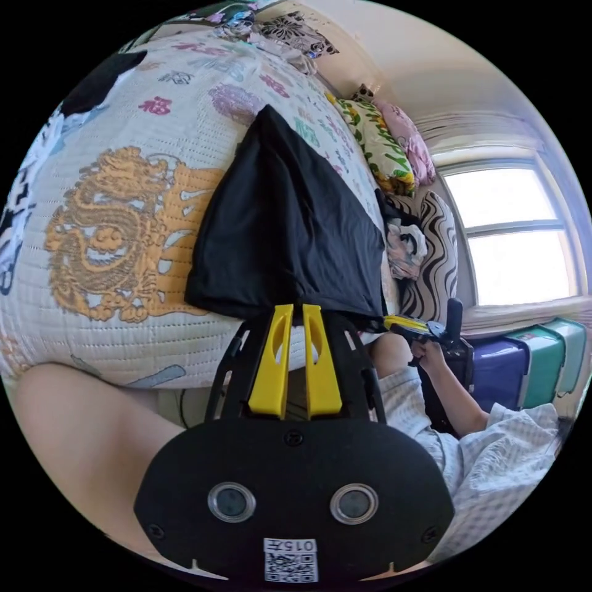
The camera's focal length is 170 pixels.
[request] the depth at the spot at pixel (182, 268)? Reply in plain English.
[reply] Roughly 0.163 meters from the viewpoint.
[request] Depth-wise, which is further back, the spot at pixel (405, 291) or the spot at pixel (169, 266)? Reply in plain English.
[reply] the spot at pixel (405, 291)
[request] Who's farther from the camera here, the spot at pixel (387, 209) or the spot at pixel (167, 345)? Reply in plain English.
[reply] Farther: the spot at pixel (387, 209)
[request] The spot at pixel (305, 272) is how far from the camera? Reply in plain English.
[reply] The spot at pixel (305, 272) sits about 0.299 meters away.
[request] Range to the spot at pixel (207, 368)? Reply in plain English.
[reply] Looks like 0.188 meters.
